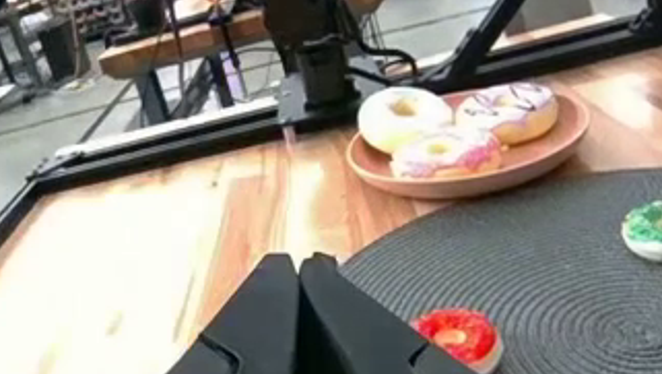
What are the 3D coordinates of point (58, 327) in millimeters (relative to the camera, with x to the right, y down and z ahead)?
(-209, 108, 492)

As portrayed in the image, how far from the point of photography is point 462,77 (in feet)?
2.495

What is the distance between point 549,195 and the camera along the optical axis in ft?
1.658

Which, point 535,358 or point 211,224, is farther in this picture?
point 211,224

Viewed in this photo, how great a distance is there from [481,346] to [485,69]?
471 mm

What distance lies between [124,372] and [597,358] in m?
0.275

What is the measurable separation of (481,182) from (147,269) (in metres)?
0.275

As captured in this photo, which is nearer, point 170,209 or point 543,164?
point 543,164

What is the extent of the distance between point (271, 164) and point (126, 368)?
1.061 ft

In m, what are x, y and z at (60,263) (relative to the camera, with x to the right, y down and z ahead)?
(-0.254, 0.072, 0.601)

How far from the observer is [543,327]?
0.375m

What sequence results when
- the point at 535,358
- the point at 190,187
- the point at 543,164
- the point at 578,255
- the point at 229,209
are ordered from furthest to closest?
the point at 190,187
the point at 229,209
the point at 543,164
the point at 578,255
the point at 535,358

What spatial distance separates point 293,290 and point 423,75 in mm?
723

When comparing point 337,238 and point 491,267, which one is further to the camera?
point 337,238

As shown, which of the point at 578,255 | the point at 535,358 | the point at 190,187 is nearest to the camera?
the point at 535,358

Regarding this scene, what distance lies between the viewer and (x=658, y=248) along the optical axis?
39.5cm

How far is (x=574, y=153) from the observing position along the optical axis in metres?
0.558

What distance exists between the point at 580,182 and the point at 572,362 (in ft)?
0.650

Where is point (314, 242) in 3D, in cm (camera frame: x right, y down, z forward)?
(-1.4, 4.3, 52.2)

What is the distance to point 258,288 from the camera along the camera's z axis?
89 mm

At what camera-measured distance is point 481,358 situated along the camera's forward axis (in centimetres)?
34.6

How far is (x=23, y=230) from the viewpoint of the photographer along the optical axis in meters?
0.699

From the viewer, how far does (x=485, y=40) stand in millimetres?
748
